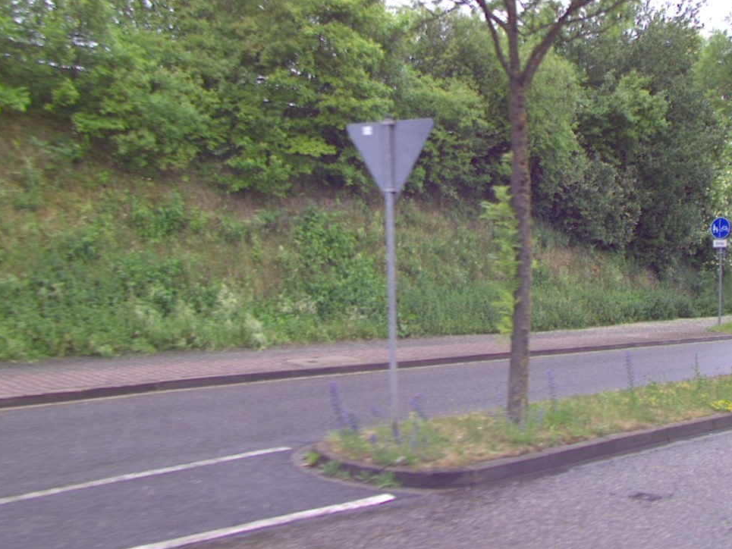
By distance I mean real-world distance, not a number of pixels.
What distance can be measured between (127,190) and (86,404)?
723 centimetres

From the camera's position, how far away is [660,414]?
8284 millimetres

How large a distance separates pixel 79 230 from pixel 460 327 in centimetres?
834

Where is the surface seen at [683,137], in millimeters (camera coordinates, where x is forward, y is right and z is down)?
(24770, 10686, -4417)

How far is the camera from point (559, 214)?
2409cm

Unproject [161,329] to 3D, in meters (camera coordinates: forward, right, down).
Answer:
(13.01, -3.46, 0.91)

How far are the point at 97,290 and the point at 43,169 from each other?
8.55ft

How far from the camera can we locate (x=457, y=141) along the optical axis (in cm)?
2012

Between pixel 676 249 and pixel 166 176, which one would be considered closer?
pixel 166 176

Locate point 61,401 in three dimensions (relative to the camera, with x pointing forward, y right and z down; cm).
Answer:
(885, -349, 141)

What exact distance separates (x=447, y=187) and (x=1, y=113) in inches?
425

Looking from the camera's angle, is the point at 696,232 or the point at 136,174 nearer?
the point at 136,174

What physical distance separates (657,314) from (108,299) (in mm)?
18057

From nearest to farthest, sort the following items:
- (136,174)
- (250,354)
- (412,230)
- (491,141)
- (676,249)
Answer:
(250,354)
(136,174)
(412,230)
(491,141)
(676,249)

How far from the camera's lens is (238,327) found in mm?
14273

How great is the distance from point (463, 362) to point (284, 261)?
507cm

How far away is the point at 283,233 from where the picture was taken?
1679 cm

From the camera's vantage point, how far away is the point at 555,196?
2300cm

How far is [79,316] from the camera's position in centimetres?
1245

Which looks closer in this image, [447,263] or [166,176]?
[166,176]

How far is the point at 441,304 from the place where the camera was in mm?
17779

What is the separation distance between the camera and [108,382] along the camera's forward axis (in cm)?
959

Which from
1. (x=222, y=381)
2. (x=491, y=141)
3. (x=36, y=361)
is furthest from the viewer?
(x=491, y=141)
